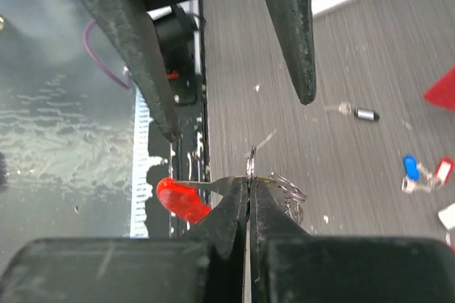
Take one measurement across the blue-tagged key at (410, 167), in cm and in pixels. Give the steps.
Real size ≈ 4.4 cm
Edge pixels: (408, 155), (413, 179)
Size in pixels = sqrt((413 - 408)^2 + (179 - 155)^2) = 25 px
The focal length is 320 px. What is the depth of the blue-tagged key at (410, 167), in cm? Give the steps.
Distance from the camera = focal length * real size / size in pixels = 320 * 4.4 / 25 = 56.3 cm
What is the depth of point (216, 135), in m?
0.59
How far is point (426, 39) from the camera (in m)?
0.66
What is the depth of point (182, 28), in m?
0.52
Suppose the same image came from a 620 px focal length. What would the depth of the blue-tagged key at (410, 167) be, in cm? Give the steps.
Distance from the camera = focal length * real size / size in pixels = 620 * 4.4 / 25 = 109.1 cm
